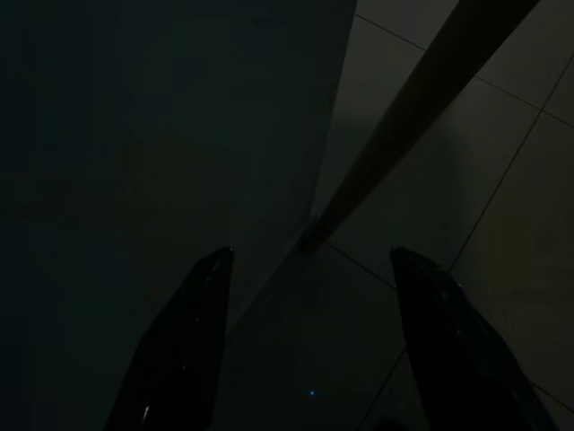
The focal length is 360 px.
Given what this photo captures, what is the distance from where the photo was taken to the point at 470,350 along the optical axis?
2.70 inches

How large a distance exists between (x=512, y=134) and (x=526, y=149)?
4.5cm

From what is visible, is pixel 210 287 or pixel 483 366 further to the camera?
pixel 210 287

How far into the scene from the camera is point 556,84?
0.836 m

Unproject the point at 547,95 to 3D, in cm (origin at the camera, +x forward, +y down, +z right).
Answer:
(82.6, -28.0, 60.7)

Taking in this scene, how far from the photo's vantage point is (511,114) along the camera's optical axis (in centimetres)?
80.7

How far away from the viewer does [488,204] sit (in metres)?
0.736

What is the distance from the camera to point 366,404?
595mm

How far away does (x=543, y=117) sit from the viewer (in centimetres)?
80.8

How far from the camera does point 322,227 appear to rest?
603 mm

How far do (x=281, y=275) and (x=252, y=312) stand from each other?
0.083 meters

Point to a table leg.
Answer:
(421, 108)

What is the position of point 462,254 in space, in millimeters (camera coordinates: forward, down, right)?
(696, 75, 342)

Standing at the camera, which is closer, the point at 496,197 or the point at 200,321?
the point at 200,321

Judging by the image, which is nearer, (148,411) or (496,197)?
(148,411)

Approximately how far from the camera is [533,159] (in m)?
0.777

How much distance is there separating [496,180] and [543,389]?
40.2cm

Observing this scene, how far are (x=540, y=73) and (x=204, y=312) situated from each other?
41.23 inches
